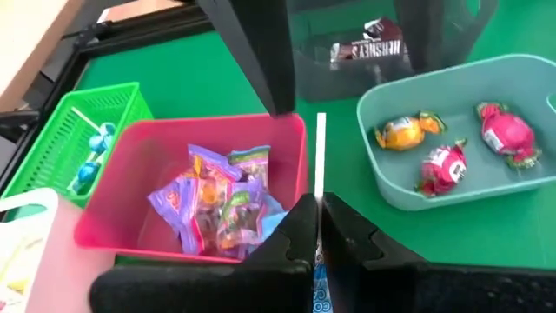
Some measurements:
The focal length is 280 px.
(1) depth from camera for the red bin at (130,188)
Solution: 28.1 cm from the camera.
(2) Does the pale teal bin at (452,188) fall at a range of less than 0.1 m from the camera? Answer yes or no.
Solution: No
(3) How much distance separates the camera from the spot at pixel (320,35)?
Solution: It's about 38.7 cm away.
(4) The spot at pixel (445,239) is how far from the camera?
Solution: 22.3 cm from the camera.
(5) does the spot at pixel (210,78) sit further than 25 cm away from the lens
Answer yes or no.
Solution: Yes
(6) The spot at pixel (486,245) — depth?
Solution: It's about 21.4 cm away.
